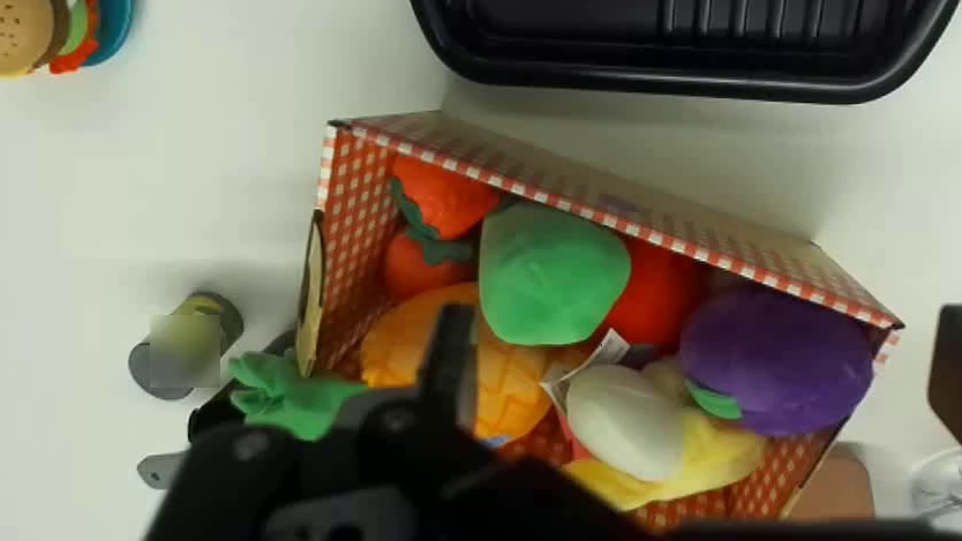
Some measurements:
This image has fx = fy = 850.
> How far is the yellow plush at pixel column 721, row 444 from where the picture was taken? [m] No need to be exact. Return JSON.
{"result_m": 0.40}
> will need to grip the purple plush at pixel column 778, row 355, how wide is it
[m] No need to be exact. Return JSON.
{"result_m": 0.08}
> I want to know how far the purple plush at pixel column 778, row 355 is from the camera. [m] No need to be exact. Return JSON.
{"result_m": 0.36}
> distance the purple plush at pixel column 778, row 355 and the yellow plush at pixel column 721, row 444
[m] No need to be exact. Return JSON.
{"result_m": 0.06}
